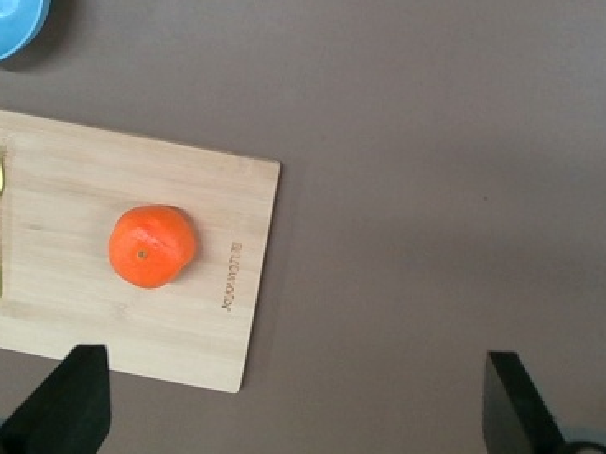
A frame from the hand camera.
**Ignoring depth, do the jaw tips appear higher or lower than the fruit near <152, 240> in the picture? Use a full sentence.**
The jaw tips are lower in the picture.

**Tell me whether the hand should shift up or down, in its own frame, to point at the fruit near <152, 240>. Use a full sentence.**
In the gripper frame, pointing straight at the fruit near <152, 240> requires the gripper to move down.

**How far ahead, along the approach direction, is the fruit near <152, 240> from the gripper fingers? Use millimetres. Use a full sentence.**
Along where the gripper points, the separation between its tips and the fruit near <152, 240> is 389 millimetres.

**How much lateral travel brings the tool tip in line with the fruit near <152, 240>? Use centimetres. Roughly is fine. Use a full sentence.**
The left/right gap between the gripper fingers and the fruit near <152, 240> measures 15 centimetres left.

